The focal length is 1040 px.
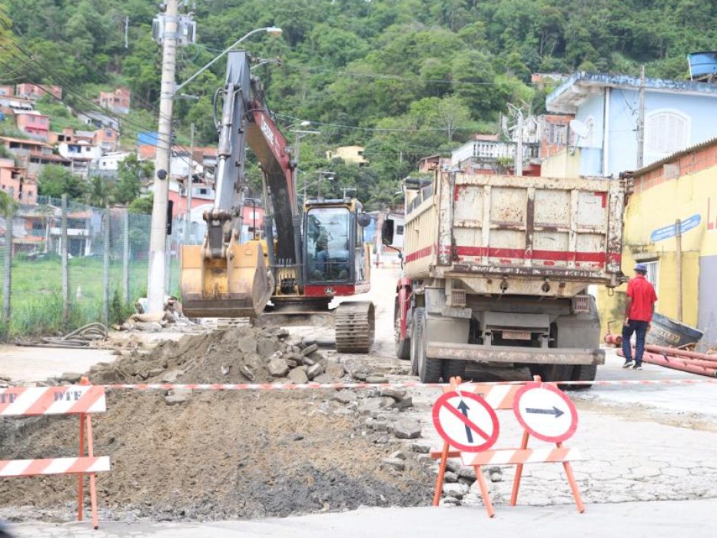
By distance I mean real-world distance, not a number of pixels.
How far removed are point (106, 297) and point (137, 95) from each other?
79.1 ft

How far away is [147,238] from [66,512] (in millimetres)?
22285

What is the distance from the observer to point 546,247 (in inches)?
586

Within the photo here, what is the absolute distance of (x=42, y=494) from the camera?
843 centimetres

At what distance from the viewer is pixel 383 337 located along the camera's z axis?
27.7 metres

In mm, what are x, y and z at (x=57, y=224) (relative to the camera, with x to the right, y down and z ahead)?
(-6057, -889, 20651)

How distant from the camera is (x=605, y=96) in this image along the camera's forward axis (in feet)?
137

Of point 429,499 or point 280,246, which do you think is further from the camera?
point 280,246

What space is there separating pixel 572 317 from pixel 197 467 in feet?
26.2

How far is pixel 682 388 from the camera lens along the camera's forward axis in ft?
54.2

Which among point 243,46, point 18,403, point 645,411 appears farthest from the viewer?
point 243,46

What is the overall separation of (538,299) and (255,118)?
18.5ft

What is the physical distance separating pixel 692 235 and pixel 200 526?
19.3 metres

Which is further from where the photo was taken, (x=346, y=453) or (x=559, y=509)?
(x=346, y=453)

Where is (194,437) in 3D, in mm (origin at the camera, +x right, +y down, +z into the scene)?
(-1665, 1708, 10442)

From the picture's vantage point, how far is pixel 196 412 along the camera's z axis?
11967 mm

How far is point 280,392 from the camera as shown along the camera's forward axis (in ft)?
45.6

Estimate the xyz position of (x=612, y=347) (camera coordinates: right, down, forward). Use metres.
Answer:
(6.39, 1.96, 26.28)

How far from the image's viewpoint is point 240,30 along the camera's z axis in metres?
56.9

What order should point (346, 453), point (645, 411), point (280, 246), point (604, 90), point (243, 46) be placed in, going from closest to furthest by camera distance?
point (346, 453) → point (645, 411) → point (280, 246) → point (604, 90) → point (243, 46)

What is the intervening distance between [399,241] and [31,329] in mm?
7705

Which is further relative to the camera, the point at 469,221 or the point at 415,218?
the point at 415,218

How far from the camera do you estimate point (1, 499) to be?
27.1ft
